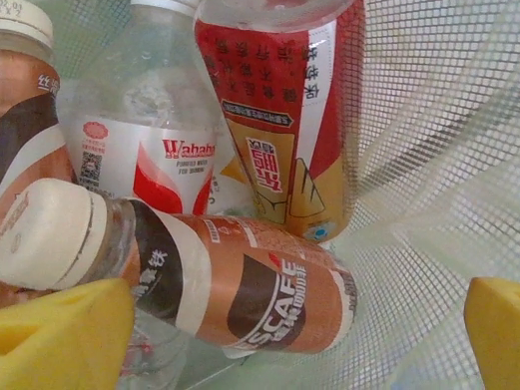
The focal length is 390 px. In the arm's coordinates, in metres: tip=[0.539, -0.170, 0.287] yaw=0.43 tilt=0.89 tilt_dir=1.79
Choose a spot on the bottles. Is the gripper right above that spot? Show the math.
Bottles: pixel (281, 101)
Where the gripper would land: (255, 308)
Offset right in the image ≈ 0.004 m
Offset up in the image ≈ 0.078 m
Image right, in the arm's axes = (cos(yaw), sin(yaw)) = (cos(0.43), sin(0.43)) = (0.909, 0.417)
Image up, in the arm's axes = (-sin(yaw), cos(yaw)) = (-0.417, 0.909)
Move = offset right × image right + offset up × image up = 0.004 × (0.909, 0.417) + 0.078 × (-0.417, 0.909) = (-0.029, 0.073) m
New position = tip + move = (0.539, -0.170) + (-0.029, 0.073) = (0.510, -0.097) m
Distance to move = √((-0.029)² + 0.073²) = 0.079 m
Lined up (within 0.02 m)? 0.079 ≥ 0.02, so no
